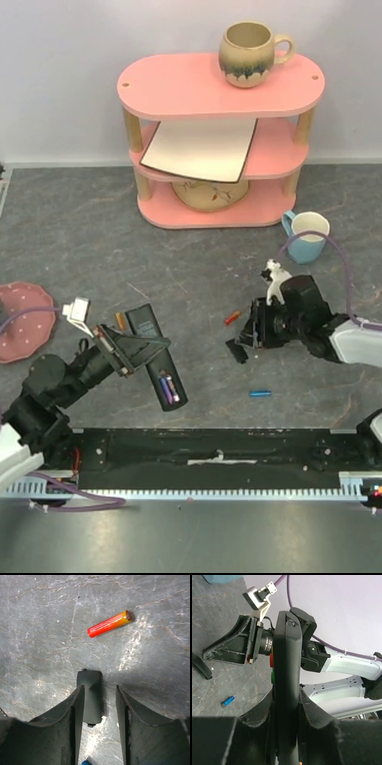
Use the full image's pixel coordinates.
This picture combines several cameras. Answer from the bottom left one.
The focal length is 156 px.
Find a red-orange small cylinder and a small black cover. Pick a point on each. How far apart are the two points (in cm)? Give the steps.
Red-orange small cylinder: at (108, 623), depth ≈ 13.6 cm
Small black cover: at (90, 693), depth ≈ 16.0 cm
Gap across the image ≈ 6.6 cm
Depth gap = 16.0 - 13.6 = 2.4 cm
Straight-line distance = sqrt(gap across the image^2 + depth gap^2) = sqrt(6.6^2 + 2.4^2) = 7.0 cm
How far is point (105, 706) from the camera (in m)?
0.166
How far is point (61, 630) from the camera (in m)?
0.181
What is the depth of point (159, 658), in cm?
12.7
